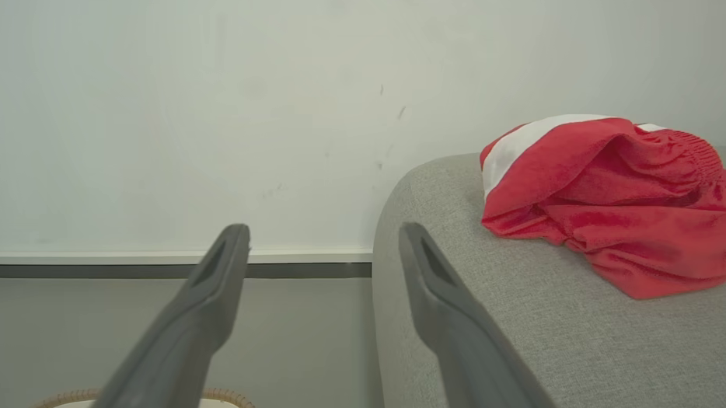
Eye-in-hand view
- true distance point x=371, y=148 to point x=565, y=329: 43.9 cm
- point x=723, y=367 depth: 20.8 cm
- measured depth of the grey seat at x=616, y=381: 21.2 cm
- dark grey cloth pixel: not found
